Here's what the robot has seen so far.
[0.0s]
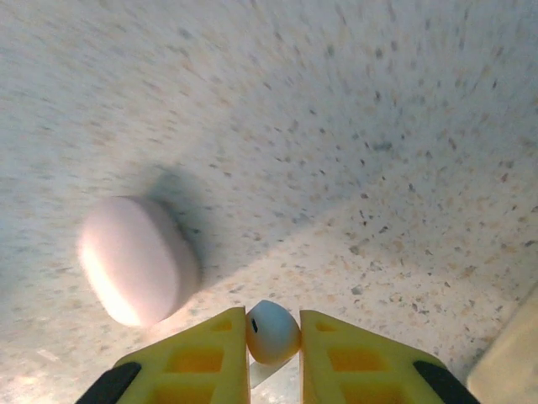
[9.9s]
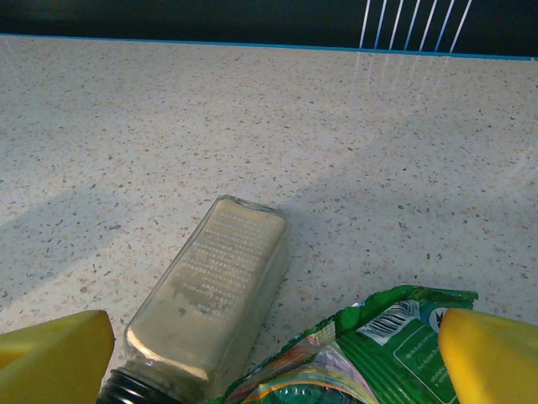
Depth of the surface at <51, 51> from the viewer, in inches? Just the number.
15.5
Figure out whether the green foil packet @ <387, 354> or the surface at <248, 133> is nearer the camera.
green foil packet @ <387, 354>
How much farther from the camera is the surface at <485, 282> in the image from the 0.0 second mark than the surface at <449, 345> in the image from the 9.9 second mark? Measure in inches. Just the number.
1.4
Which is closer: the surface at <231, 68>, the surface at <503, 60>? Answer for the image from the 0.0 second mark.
surface at <503, 60>
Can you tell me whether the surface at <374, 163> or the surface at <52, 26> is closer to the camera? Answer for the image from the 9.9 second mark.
surface at <374, 163>
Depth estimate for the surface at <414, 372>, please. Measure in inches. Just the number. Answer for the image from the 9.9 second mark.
4.2
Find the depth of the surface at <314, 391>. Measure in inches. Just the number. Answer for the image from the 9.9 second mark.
4.4
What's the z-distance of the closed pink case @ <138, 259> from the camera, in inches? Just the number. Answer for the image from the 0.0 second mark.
5.4
